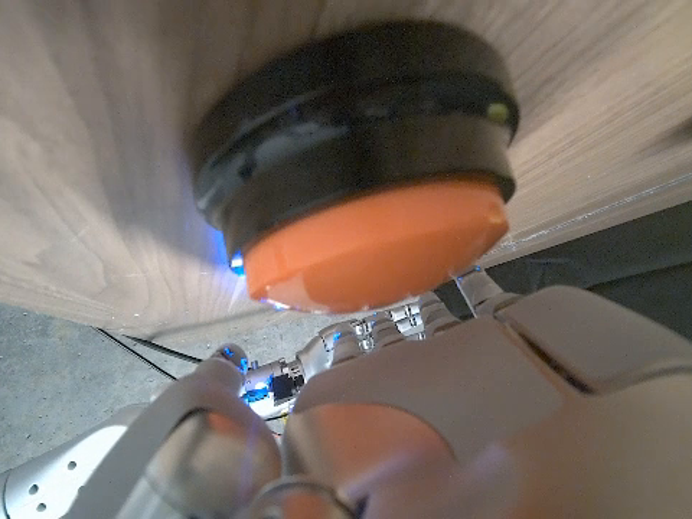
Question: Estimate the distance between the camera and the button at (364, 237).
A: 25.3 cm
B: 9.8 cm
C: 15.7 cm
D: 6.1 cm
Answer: D

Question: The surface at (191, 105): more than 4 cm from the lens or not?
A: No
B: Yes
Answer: B

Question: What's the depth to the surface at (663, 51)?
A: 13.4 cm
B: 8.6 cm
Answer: B

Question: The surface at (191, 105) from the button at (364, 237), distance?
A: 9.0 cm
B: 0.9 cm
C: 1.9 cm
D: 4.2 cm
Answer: D

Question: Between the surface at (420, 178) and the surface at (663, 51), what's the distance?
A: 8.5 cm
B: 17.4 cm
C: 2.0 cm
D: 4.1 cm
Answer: A

